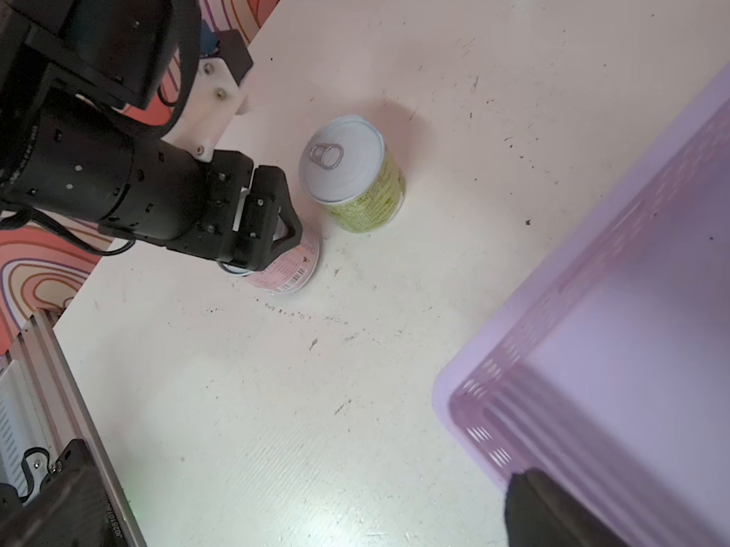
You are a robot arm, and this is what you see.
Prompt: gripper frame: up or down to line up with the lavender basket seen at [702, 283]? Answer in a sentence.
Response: To aim directly at the lavender basket seen at [702, 283], the end effector must shift, in its own frame, down.

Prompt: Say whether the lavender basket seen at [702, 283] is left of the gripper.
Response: no

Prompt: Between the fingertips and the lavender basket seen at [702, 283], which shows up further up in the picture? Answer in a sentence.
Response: The lavender basket seen at [702, 283] is further up in the picture.

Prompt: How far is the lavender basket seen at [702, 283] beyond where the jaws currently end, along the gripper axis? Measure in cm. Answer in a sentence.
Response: The forward distance from the fingertips along the tool axis to the lavender basket seen at [702, 283] is 16.1 centimeters.

